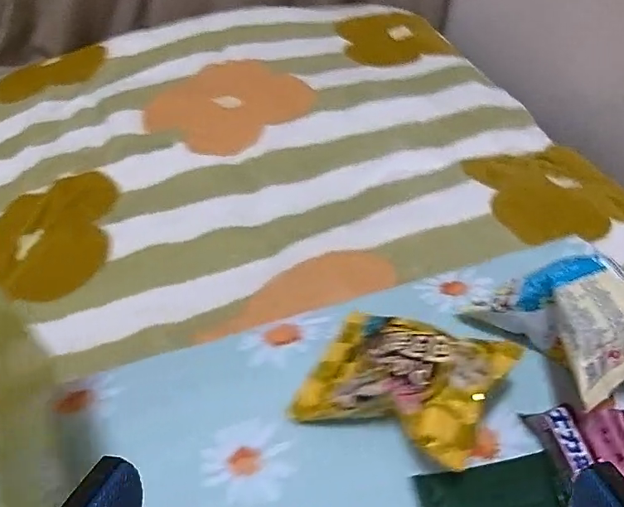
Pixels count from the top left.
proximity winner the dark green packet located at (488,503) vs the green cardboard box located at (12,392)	The green cardboard box
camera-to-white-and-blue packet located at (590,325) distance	26 cm
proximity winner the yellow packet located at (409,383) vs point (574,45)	The yellow packet located at (409,383)
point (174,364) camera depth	33 cm
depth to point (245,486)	27 cm
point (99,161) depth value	76 cm
